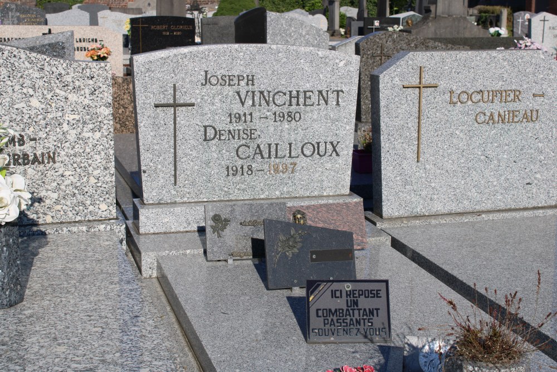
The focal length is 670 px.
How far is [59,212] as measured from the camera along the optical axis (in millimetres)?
4766

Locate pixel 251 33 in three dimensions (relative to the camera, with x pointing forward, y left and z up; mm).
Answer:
(7824, 314, 1773)

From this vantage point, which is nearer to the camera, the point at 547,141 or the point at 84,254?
the point at 84,254

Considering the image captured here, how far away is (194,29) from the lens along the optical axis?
1212 cm

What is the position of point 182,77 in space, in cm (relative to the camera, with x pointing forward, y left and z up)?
(472, 67, 76)

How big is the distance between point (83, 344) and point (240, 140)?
217cm

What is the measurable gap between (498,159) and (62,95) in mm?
3385

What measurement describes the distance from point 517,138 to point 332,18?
24687 mm

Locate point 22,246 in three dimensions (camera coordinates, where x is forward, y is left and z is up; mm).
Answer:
(4453, 1696, -401)

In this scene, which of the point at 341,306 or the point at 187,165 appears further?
the point at 187,165

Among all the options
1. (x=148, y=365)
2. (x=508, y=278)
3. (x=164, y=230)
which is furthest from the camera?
(x=164, y=230)

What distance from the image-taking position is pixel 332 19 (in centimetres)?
2917

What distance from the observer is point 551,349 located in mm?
3188

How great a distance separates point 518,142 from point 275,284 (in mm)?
2703

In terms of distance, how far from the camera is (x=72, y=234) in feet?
15.5

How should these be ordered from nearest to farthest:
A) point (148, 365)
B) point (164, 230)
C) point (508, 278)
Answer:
point (148, 365) → point (508, 278) → point (164, 230)

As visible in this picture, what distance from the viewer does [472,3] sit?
3753cm

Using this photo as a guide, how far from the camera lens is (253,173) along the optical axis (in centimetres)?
502

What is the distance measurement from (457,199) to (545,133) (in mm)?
933

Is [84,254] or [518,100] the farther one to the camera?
[518,100]

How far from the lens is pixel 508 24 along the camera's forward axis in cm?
2827

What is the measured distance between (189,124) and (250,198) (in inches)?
28.8

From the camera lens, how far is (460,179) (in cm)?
538
